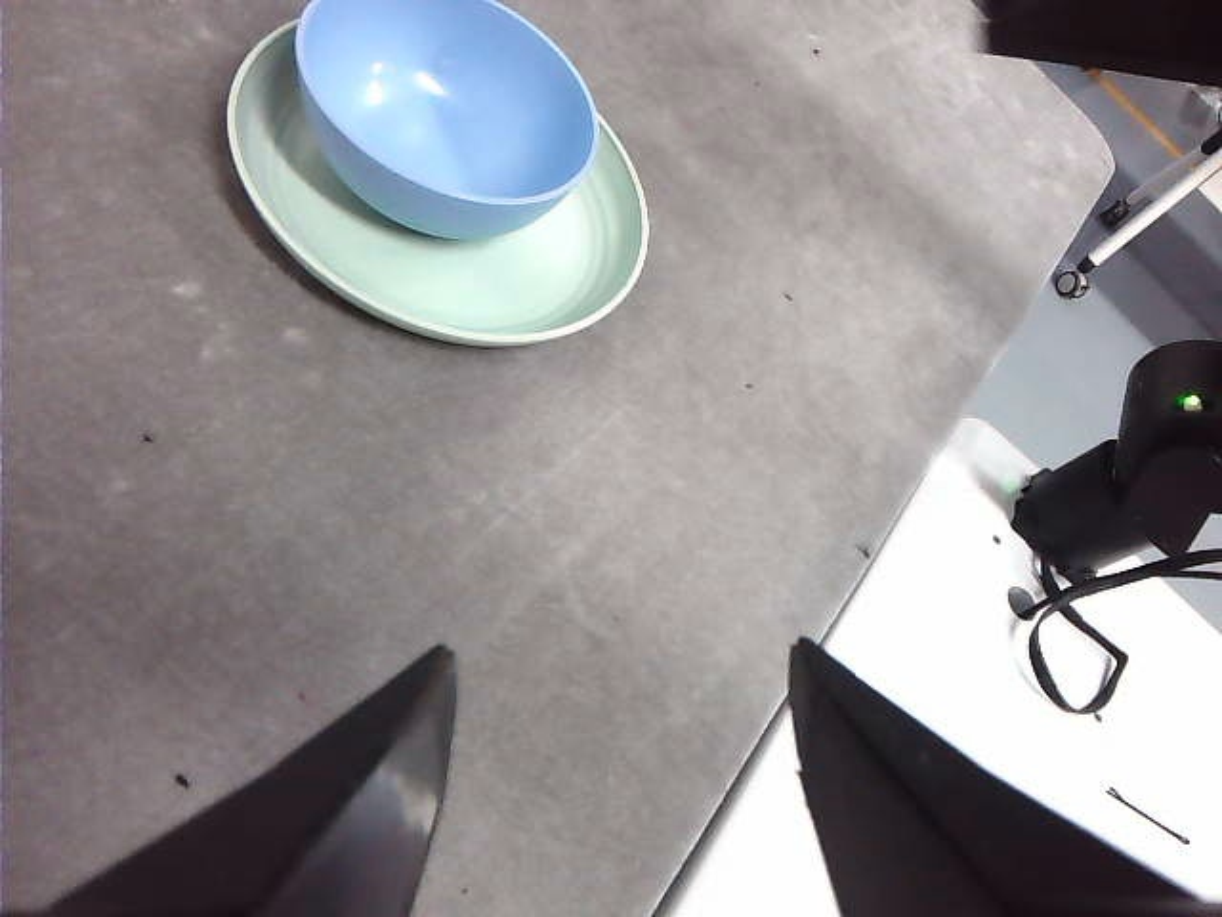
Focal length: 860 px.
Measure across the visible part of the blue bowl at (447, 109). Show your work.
Actual size ~ 13.4 cm
Edge pixels: (310, 119), (596, 119)
Size in the image = 596 - 310 = 286 px
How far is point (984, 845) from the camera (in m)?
0.073
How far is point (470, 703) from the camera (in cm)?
32.5
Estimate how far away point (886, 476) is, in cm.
48.2
